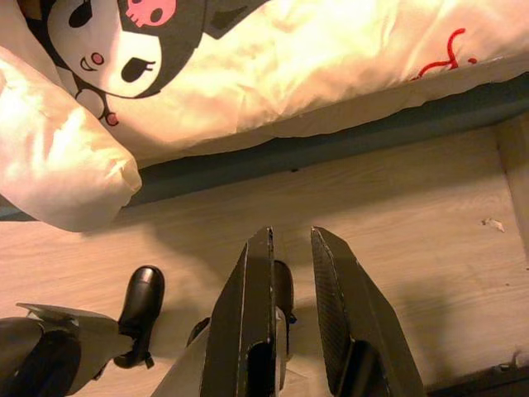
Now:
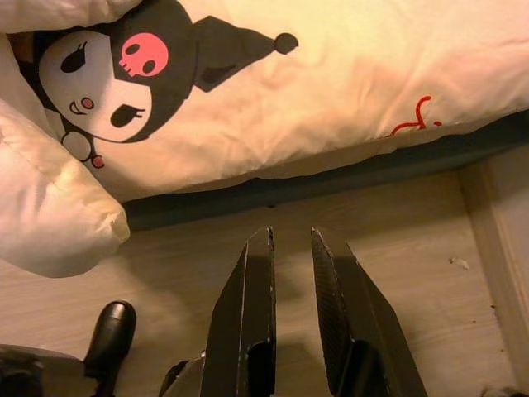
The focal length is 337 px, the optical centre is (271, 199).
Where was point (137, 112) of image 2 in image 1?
[147, 65]
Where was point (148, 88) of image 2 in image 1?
[157, 38]
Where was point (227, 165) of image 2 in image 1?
[242, 117]
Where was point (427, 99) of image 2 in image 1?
[461, 32]
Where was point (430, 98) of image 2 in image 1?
[464, 30]
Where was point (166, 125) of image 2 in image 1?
[177, 77]
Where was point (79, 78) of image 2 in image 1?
[88, 33]
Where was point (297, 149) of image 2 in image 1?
[315, 96]
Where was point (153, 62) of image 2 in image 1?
[160, 10]
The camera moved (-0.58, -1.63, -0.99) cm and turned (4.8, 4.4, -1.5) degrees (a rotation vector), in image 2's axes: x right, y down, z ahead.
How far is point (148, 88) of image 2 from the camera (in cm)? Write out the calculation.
Same point in image 1: (157, 38)
Lens distortion: small
Without the rotation = (157, 38) rotated by (-4.8, -4.4, 1.5) degrees = (136, 64)
Disparity in y = 64 - 88 = -24 px
Pixels from centre = 64 - 199 = -135 px
Depth = (focal length * move down - pixels from centre * move ahead) / disparity = (337 * (-1.63) - (-135) * (-0.99)) / (-24) = (-549.31 - 133.65) / (-24) = -682.96 / (-24) = 28.5 cm
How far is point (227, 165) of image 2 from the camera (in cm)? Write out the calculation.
Same point in image 1: (242, 117)
Lens distortion: small
Without the rotation = (242, 117) rotated by (-4.8, -4.4, 1.5) degrees = (218, 145)
Disparity in y = 145 - 165 = -20 px
Pixels from centre = 145 - 199 = -54 px
Depth = (focal length * move down - pixels from centre * move ahead) / disparity = (337 * (-1.63) - (-54) * (-0.99)) / (-20) = (-549.31 - 53.46) / (-20) = -602.77 / (-20) = 30.1 cm
